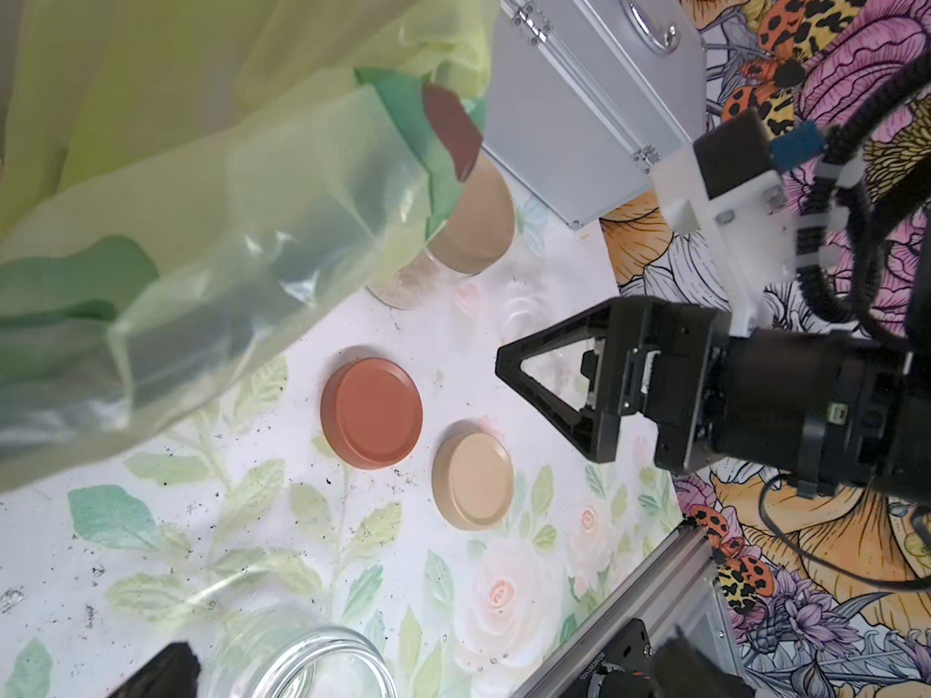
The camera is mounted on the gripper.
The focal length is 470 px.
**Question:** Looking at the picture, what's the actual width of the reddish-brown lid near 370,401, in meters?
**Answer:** about 0.084 meters

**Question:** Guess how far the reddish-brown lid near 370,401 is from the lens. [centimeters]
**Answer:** about 36.6 centimeters

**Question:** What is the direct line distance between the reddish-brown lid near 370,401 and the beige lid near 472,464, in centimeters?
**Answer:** about 11.0 centimeters

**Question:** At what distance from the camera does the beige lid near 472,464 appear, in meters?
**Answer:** about 0.415 meters

